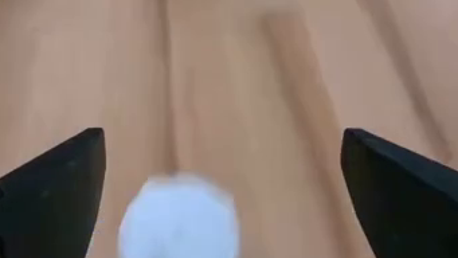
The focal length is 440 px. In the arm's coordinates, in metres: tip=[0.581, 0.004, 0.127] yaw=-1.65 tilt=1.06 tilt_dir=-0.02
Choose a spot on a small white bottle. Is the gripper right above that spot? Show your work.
Small white bottle: at (180, 222)
Going straight down, the gripper lands at: (233, 209)
Offset right in the image: about -0.018 m
Offset up in the image: about -0.003 m
Image right, in the arm's axes = (cos(yaw), sin(yaw)) = (cos(-1.65), sin(-1.65)) = (-0.079, -0.997)
Image up, in the arm's axes = (-sin(yaw), cos(yaw)) = (0.997, -0.079)
Move = offset right * image right + offset up * image up = -0.018 * (-0.079, -0.997) + (-0.003) * (0.997, -0.079) = (-0.002, 0.018) m
Target = tip + move = (0.581, 0.004) + (-0.002, 0.018) = (0.579, 0.022) m
Length of the move = sqrt((-0.002)^2 + 0.018^2) = 0.018 m
Lined up (within 0.02 m)? 0.018 < 0.02, so yes
